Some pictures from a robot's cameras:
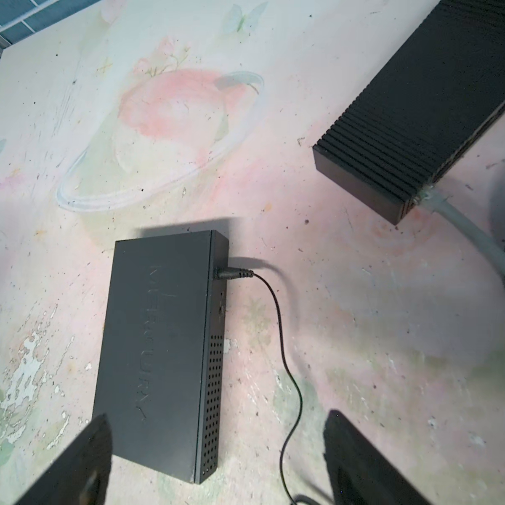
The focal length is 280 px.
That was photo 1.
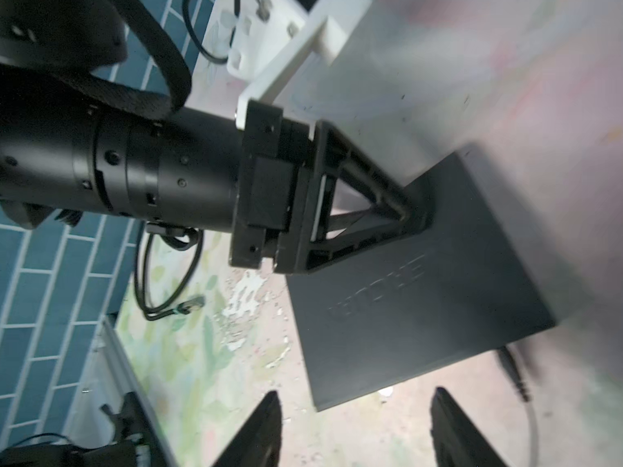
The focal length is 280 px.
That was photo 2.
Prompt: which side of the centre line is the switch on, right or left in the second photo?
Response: right

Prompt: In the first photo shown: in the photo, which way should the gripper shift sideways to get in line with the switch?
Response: left

